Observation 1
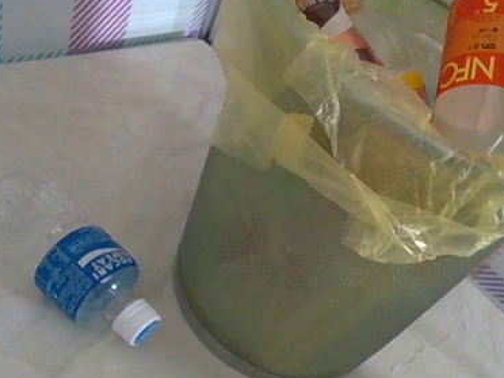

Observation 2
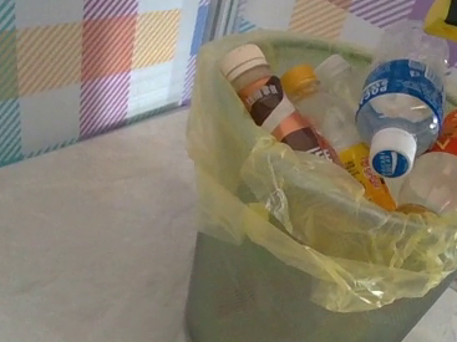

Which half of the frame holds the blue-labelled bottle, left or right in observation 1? left
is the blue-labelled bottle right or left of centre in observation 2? right
